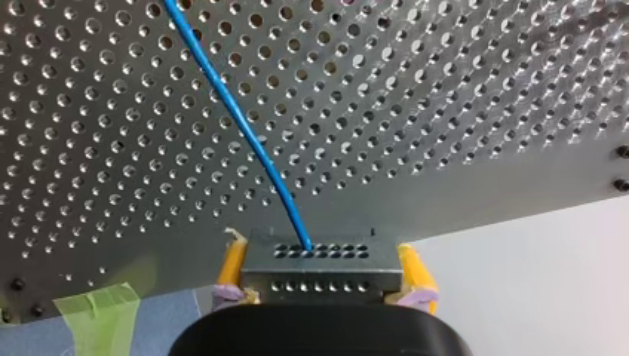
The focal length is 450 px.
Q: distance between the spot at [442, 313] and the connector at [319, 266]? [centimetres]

34.1 cm

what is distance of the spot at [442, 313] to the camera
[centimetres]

41.9 cm

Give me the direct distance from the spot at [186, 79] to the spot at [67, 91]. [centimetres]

8.0 cm

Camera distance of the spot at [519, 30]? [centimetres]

29.8 cm

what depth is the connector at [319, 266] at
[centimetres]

11.4 cm

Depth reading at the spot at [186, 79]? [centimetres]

30.1 cm

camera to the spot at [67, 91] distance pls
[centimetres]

30.1 cm

